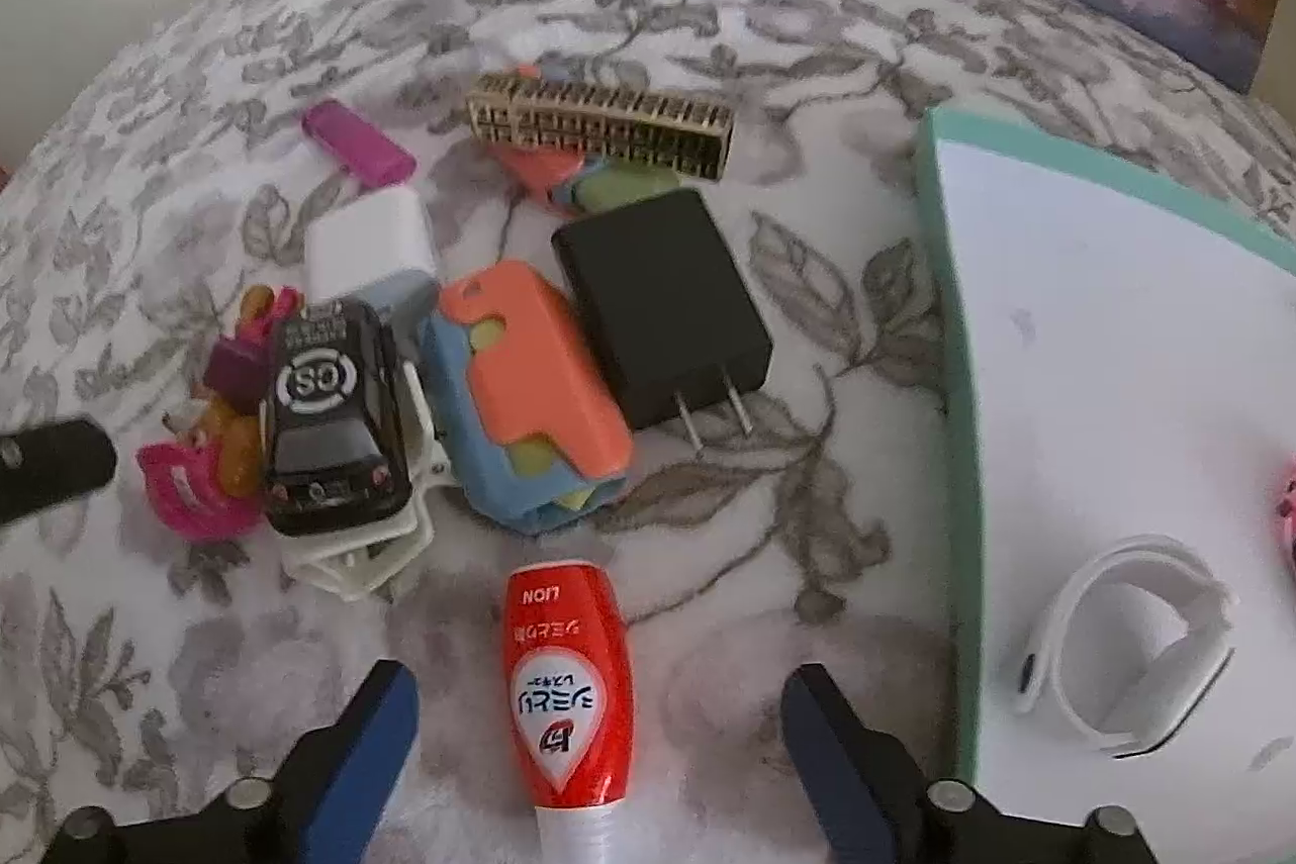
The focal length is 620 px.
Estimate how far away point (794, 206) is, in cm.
17.6
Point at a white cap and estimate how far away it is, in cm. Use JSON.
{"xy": [579, 842], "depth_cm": 11.8}
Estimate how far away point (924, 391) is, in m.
0.151
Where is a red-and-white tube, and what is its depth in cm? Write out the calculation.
Location: (568, 668)
Edge pixels: (514, 736), (633, 721)
Apparent size = √((633 - 514)² + (736 - 721)²) = 120 px
True size ≈ 2.5 cm
Distance = focal length · true size / apparent size = 620 · 2.5 / 120 = 12.9 cm
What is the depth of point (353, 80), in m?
0.243
